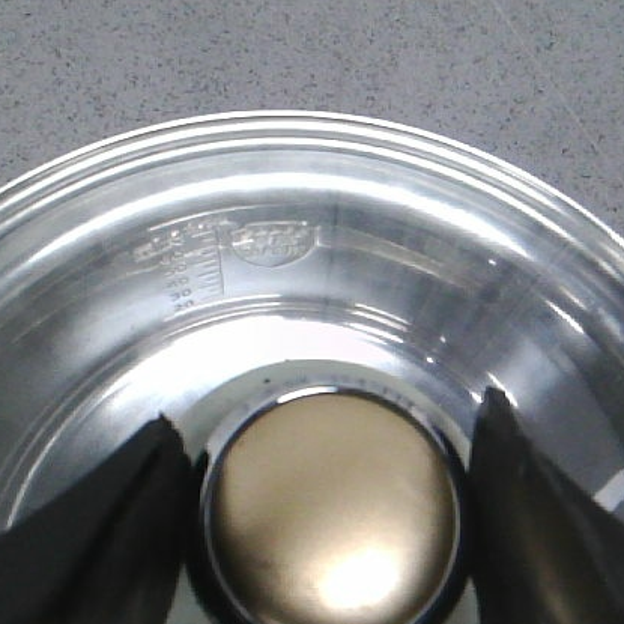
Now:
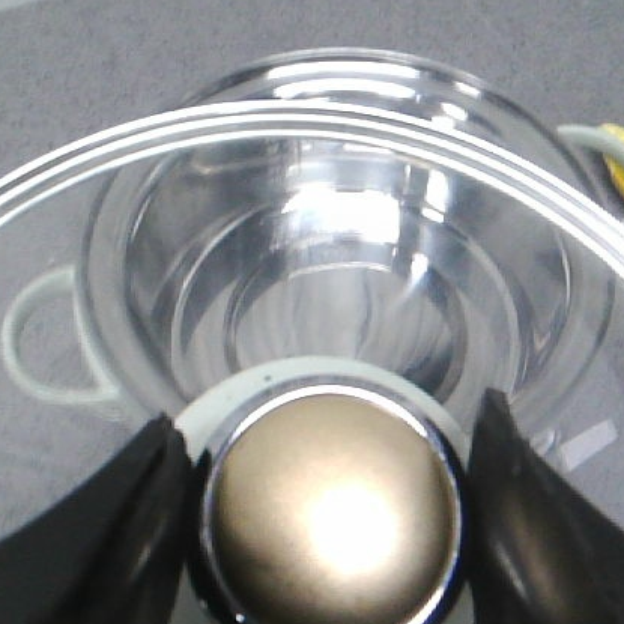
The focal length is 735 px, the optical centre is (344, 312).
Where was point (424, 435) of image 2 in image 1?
moved
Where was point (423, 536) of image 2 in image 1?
moved
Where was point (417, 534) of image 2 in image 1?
moved
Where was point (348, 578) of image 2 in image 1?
moved
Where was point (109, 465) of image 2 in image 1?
on the gripper
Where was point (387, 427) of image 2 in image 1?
moved
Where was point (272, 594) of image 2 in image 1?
moved
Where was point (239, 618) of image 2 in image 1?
moved
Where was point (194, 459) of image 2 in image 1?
on the gripper
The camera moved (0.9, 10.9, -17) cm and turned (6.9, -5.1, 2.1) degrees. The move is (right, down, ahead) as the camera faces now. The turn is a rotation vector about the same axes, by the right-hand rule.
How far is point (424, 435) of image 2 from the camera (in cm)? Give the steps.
Same point in image 1: it moved, so can't triangulate
Depth by eye ≈ 11.2 cm
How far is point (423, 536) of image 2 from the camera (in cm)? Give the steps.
Same point in image 1: it moved, so can't triangulate
Depth by eye ≈ 10.6 cm
